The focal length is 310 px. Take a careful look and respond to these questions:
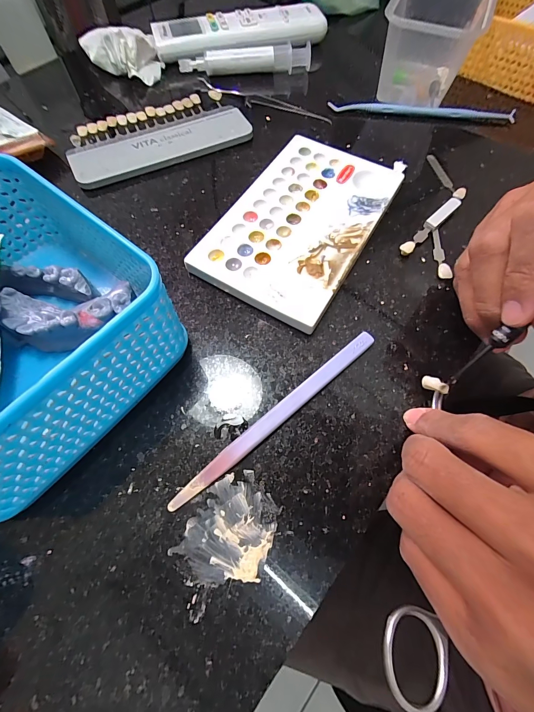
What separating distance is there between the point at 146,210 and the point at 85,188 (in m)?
0.054

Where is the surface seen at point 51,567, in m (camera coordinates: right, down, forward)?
(-0.096, 0.095, 0.140)

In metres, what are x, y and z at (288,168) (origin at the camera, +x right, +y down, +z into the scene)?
(0.017, -0.144, 0.239)

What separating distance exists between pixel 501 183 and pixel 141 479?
331 millimetres

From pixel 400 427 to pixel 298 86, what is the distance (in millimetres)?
355

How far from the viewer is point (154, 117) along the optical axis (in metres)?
0.273

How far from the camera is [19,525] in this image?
146 millimetres

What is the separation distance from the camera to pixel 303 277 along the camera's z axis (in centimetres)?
19.6

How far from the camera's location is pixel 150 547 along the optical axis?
0.143 meters

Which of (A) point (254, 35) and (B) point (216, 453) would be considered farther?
(A) point (254, 35)

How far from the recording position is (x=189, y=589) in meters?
0.137

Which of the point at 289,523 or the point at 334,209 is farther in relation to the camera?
the point at 334,209

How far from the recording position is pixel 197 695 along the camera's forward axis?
4.82 inches

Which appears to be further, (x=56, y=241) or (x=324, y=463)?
(x=56, y=241)

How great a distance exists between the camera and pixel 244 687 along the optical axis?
124mm

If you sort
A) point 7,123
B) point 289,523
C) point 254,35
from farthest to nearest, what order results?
point 254,35 > point 7,123 > point 289,523

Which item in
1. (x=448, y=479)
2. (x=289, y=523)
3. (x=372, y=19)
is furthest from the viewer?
(x=372, y=19)

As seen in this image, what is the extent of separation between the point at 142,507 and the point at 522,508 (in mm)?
150

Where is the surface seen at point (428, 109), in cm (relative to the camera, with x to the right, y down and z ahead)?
(14.7, -22.4, 28.4)

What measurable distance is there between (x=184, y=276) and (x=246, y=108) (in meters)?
0.192

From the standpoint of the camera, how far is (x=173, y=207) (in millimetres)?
237

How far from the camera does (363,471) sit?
159 millimetres

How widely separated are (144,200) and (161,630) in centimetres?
26.1
